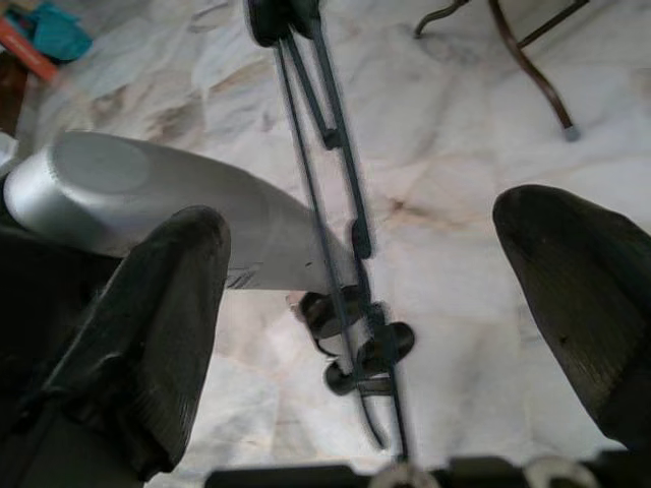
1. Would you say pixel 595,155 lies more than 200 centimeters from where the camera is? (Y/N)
N
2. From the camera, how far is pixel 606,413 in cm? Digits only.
7.1
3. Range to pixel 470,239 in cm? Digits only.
83.9
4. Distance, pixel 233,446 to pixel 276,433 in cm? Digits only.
9.9
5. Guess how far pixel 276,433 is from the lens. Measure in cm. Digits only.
78.4
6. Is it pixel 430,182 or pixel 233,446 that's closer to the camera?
pixel 233,446
